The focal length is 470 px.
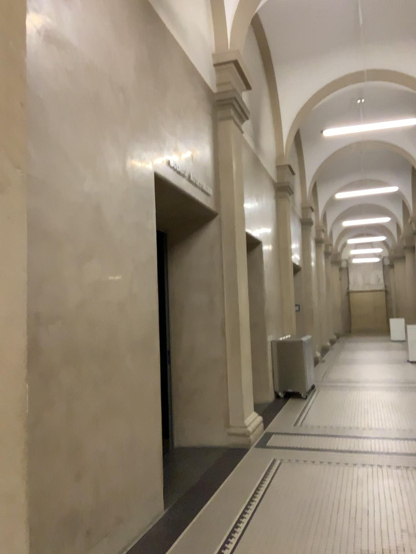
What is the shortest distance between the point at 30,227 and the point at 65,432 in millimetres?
1135

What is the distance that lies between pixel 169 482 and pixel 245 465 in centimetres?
85

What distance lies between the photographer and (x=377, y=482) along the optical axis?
158 inches

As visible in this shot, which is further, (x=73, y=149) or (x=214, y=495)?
(x=214, y=495)

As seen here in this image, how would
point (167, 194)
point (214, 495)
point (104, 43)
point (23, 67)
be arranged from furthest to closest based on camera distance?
1. point (167, 194)
2. point (214, 495)
3. point (104, 43)
4. point (23, 67)

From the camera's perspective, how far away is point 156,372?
374 cm

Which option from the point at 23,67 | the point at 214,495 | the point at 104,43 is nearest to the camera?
the point at 23,67

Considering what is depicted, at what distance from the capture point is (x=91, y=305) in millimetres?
2883

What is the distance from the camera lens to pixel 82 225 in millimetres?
2842

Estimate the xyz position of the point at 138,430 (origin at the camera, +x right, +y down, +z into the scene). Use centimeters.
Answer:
(-51, 112, 337)

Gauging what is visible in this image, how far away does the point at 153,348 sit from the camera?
12.2ft

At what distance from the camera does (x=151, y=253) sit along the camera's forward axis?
149 inches

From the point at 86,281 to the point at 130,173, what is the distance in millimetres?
1047

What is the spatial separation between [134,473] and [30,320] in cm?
154

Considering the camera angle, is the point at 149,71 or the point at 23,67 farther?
the point at 149,71

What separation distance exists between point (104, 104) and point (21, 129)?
150 centimetres

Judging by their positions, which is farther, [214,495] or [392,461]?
[392,461]

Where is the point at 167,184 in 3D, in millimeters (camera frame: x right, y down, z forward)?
(-382, -833, 4238)

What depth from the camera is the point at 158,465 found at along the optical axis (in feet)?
12.0

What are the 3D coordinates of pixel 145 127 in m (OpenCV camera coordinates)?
(-0.52, -1.21, 3.82)

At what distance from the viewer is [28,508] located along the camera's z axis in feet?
5.76

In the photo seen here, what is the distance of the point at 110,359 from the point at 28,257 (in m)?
0.99

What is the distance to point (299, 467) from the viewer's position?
445 centimetres
